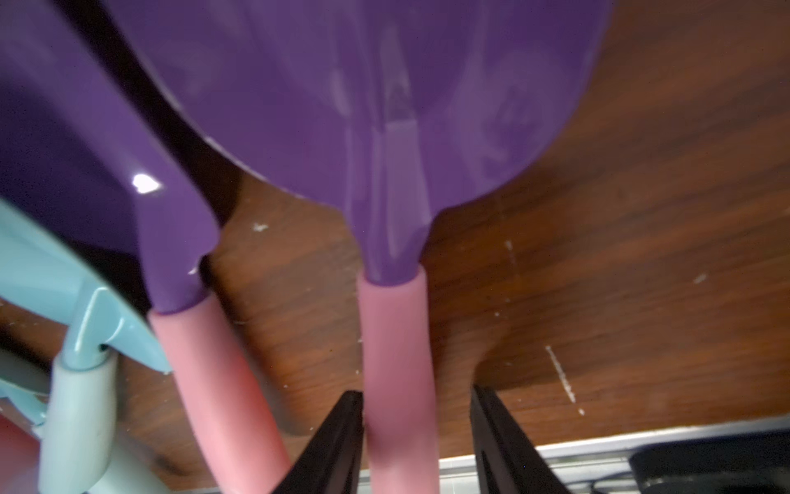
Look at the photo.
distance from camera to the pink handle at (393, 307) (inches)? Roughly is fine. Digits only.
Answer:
3
